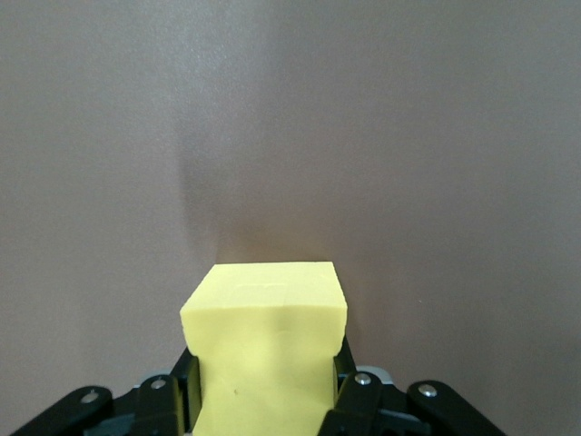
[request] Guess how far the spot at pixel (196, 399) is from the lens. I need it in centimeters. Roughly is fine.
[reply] Approximately 13 cm.
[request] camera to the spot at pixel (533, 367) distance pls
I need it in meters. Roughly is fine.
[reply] It's about 0.20 m away.
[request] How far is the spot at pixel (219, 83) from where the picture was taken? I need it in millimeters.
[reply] I'd say 174 mm.
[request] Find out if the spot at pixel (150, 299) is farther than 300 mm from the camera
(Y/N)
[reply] N
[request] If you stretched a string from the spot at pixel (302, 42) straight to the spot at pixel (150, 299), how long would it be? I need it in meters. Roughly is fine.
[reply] ~0.15 m
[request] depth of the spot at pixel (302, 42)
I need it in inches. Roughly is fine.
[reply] 7 in.
